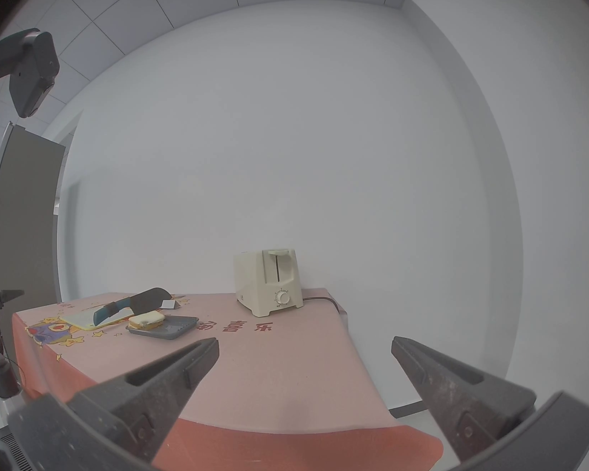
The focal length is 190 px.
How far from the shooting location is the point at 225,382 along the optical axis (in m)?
0.186

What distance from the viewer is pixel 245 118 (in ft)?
2.688

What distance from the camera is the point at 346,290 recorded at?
67.0 cm

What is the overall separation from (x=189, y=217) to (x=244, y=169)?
1.108ft

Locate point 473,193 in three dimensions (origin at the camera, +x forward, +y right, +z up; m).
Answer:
(0.613, 0.799, 0.207)

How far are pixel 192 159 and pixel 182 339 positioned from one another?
0.846m

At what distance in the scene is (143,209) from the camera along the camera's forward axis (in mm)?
869

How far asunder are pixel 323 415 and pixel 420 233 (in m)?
0.725

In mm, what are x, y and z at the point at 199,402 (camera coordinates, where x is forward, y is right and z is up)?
(145, -108, -179)

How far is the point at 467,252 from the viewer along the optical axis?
596mm

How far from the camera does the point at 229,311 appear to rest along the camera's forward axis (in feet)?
1.601

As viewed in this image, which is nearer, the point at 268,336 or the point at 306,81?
the point at 268,336

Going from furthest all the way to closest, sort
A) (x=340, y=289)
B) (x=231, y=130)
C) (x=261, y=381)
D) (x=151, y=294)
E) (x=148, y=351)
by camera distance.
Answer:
1. (x=231, y=130)
2. (x=340, y=289)
3. (x=151, y=294)
4. (x=148, y=351)
5. (x=261, y=381)

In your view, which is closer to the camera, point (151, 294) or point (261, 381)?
point (261, 381)

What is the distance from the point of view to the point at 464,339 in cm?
55.0

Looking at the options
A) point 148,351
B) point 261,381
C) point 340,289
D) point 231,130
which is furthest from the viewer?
point 231,130

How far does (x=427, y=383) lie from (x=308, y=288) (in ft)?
2.133

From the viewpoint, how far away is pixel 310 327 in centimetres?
34.7

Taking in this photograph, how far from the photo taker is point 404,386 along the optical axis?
22.40 inches

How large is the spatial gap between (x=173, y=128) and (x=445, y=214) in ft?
4.735

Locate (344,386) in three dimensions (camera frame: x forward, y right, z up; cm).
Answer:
(16.7, 5.5, -17.0)

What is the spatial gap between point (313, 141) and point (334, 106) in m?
0.224

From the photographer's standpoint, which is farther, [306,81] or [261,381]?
[306,81]
